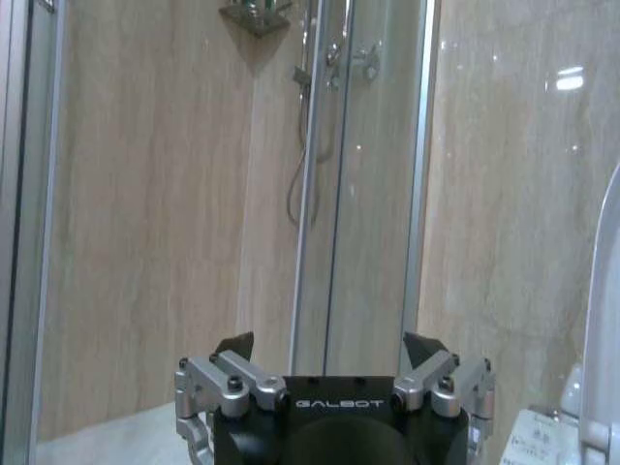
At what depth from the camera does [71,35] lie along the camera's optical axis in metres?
0.966

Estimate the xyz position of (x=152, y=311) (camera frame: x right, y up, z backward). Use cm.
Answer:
(-61.9, -21.6, -120.4)

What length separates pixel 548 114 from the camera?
2.405 ft

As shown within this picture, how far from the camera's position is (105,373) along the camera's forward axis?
43.07 inches

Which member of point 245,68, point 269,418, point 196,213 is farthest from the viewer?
point 245,68

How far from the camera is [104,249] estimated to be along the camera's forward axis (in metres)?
1.077

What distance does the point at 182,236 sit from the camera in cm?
127.7

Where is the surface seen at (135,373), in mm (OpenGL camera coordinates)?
(-666, -384, -1167)

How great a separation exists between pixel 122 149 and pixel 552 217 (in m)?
1.293

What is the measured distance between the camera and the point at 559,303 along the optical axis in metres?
0.698

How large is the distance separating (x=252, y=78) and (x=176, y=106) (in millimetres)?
395

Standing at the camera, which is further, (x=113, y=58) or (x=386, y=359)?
(x=113, y=58)

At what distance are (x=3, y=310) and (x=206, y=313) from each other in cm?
75.2

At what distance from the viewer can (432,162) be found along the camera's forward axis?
2.978 ft

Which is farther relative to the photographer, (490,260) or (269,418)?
(490,260)

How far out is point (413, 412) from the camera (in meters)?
0.129

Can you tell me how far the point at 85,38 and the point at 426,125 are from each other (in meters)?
1.091

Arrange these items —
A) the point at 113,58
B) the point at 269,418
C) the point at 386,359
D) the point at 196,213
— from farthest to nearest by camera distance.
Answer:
the point at 196,213 > the point at 113,58 > the point at 386,359 > the point at 269,418

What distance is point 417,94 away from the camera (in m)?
0.936

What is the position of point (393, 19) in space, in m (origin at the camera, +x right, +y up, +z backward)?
(0.255, 0.518, -1.007)

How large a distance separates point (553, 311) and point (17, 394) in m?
1.167

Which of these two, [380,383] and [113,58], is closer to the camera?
[380,383]

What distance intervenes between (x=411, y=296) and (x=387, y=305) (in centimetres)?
8.3
